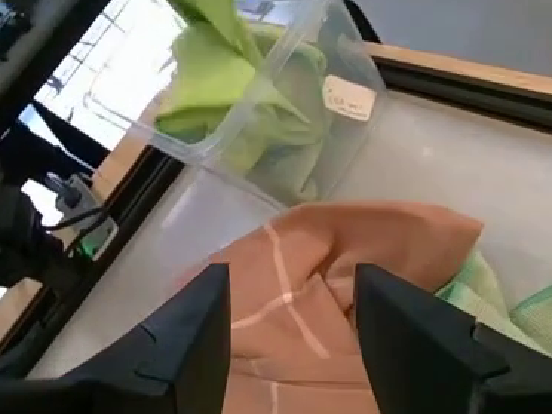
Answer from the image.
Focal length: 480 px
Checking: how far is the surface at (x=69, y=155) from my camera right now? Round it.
82 cm
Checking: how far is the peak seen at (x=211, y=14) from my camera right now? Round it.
36 cm
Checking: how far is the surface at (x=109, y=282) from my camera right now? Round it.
57 cm
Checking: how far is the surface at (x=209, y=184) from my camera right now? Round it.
54 cm
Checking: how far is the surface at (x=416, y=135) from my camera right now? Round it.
42 cm
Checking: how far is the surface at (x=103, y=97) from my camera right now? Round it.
46 cm
